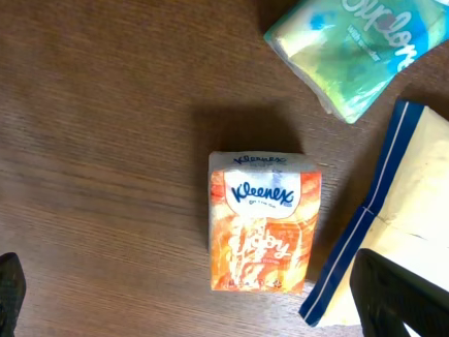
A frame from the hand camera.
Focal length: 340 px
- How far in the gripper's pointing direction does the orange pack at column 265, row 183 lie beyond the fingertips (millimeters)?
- 62 millimeters.
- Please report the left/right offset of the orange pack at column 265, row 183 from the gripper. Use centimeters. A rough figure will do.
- Looks like 4 centimeters to the right.
